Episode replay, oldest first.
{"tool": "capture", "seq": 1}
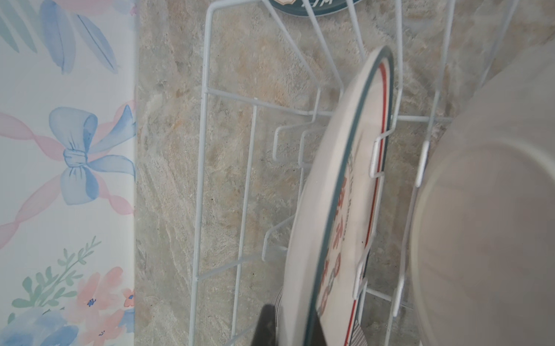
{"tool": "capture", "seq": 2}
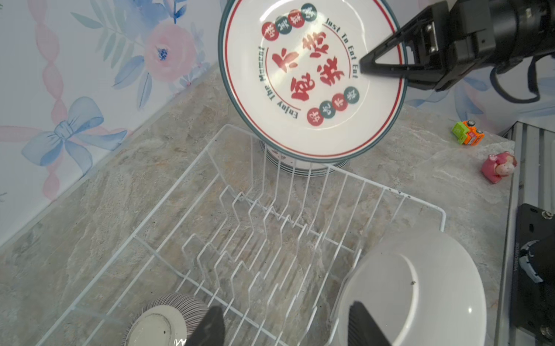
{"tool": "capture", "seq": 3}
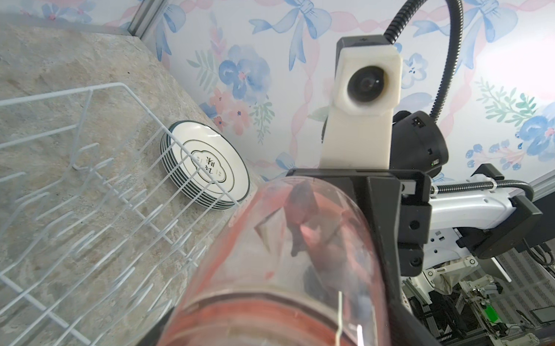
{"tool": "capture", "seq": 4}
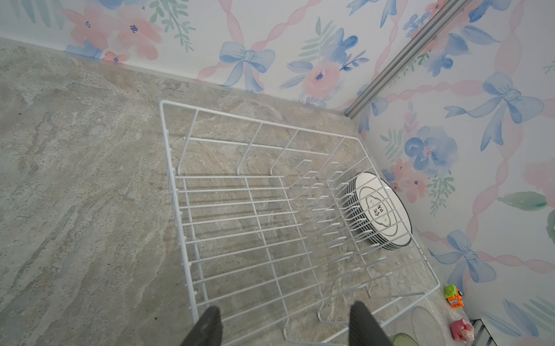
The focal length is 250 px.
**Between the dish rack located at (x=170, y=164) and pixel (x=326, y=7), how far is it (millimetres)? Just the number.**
522

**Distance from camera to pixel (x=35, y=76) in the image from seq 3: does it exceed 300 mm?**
yep

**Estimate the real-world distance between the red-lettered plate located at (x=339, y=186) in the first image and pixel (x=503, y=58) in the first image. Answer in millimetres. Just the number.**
212

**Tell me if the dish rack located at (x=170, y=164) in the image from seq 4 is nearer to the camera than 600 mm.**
yep

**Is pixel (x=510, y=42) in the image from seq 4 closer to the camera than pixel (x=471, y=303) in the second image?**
nope

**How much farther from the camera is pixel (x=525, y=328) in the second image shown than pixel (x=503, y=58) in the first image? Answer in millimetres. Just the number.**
135

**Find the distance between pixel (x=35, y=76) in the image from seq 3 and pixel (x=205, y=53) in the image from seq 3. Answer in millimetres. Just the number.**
400

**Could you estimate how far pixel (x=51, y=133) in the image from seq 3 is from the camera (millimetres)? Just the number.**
348

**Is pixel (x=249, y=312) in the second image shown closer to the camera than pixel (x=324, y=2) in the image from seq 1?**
nope

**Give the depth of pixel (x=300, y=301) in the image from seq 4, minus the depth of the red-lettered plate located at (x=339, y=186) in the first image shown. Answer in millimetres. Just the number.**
345

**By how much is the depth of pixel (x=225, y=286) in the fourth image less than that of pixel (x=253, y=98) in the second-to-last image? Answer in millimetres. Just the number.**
370

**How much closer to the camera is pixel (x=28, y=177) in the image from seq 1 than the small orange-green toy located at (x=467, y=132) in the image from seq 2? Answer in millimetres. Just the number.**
132

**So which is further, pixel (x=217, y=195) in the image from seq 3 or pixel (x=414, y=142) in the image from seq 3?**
pixel (x=217, y=195) in the image from seq 3

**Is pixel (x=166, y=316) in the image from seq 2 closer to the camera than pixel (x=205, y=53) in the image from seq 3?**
yep

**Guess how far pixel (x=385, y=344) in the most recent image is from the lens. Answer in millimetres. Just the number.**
71

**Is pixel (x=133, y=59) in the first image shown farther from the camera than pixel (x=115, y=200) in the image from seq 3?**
yep

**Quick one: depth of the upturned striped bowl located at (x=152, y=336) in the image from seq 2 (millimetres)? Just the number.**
268

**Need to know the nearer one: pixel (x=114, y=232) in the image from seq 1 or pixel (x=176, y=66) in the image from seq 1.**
pixel (x=176, y=66) in the image from seq 1

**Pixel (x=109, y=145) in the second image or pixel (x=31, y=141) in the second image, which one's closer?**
pixel (x=31, y=141) in the second image

